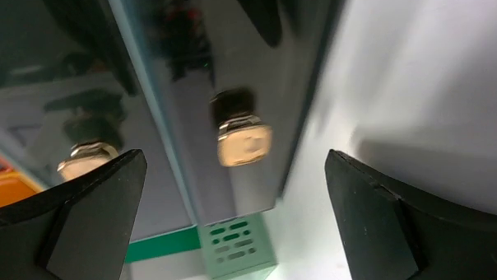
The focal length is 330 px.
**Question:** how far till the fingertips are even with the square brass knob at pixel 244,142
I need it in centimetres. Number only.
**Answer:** 1.8

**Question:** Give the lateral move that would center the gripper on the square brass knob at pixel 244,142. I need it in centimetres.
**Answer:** 0.5 right

